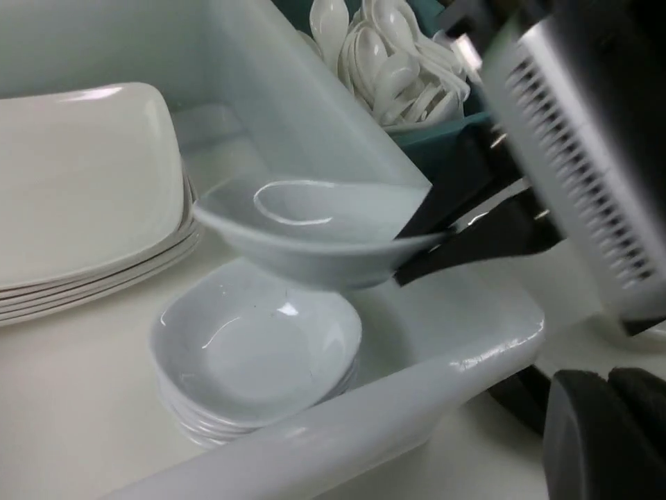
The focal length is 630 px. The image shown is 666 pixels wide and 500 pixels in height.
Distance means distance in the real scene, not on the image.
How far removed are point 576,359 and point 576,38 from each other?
364 millimetres

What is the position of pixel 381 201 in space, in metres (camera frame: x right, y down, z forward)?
(0.025, -0.025, 0.323)

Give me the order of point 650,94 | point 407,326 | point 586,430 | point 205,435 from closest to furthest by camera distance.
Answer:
point 586,430 → point 650,94 → point 205,435 → point 407,326

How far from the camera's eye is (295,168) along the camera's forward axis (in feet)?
1.849

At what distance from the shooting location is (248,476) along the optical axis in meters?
0.284

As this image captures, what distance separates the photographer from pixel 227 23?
2.031 ft

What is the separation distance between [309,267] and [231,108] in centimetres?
45.6

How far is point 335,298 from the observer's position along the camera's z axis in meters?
0.418

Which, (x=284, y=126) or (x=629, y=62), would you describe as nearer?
(x=629, y=62)

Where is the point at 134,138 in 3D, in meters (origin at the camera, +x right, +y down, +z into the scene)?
(-0.176, -0.099, 0.570)

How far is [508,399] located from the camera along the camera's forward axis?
43.3cm

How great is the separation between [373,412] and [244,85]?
420 millimetres

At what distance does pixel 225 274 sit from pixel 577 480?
359 millimetres

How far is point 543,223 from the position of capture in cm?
22.5

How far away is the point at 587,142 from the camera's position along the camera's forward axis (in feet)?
0.520

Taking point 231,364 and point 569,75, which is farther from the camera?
point 231,364

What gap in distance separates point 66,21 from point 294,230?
38.5 cm

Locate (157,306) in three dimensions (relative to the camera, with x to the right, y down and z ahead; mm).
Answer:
(-139, 45, 505)

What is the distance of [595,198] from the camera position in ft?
0.511

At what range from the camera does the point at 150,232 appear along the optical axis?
47.7cm

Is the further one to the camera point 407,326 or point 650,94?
point 407,326

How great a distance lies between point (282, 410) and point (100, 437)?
142 mm

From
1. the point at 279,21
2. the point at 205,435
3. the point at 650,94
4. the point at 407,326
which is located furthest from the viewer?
the point at 279,21
